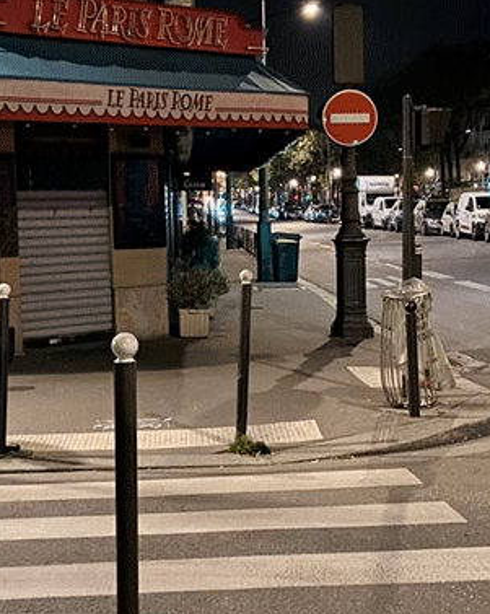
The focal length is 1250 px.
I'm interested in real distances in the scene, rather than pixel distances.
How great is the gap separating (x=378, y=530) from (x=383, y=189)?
73301 mm

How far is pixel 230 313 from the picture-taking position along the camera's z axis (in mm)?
20924

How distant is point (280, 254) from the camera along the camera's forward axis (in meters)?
29.2

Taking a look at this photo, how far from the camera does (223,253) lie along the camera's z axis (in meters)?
45.0

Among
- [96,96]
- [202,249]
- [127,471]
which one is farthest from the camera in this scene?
[202,249]

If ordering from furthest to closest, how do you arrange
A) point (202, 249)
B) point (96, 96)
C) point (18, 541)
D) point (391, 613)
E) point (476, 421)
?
point (202, 249) > point (96, 96) > point (476, 421) > point (18, 541) > point (391, 613)

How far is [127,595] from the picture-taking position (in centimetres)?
451

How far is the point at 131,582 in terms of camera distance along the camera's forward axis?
4491 millimetres

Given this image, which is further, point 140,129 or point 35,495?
point 140,129

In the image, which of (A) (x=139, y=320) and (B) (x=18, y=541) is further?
(A) (x=139, y=320)

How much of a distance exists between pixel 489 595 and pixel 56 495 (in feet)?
11.0

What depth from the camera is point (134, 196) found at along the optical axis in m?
16.1

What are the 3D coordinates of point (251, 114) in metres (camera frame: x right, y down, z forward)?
(0.08, -2.31, 15.01)

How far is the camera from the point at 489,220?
47662 mm

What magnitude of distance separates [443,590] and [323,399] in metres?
5.95

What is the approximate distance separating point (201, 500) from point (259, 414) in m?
3.17

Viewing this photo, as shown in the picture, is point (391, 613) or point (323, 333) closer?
point (391, 613)

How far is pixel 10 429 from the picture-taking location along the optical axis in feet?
34.7

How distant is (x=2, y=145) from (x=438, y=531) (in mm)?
9154

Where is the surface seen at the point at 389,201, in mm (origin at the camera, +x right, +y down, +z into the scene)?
(7497, -5474, 64516)

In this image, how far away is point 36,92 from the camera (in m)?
13.1

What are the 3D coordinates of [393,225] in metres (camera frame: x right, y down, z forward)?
(7.32, -4.02, 61.58)

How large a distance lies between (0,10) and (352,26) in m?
5.01
